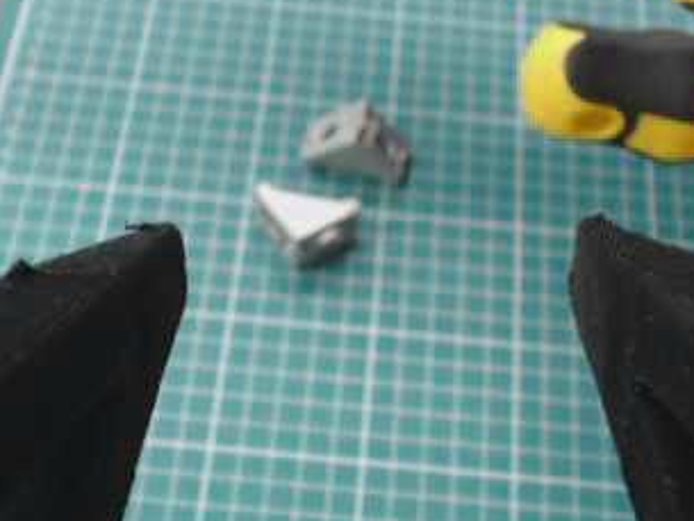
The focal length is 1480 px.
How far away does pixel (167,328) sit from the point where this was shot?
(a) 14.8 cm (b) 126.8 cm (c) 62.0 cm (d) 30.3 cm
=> (a)
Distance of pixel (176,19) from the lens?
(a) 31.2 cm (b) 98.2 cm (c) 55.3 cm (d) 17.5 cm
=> (c)
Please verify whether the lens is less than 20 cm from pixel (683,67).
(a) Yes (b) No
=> (b)
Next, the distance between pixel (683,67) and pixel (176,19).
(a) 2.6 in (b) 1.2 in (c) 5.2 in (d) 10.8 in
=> (d)
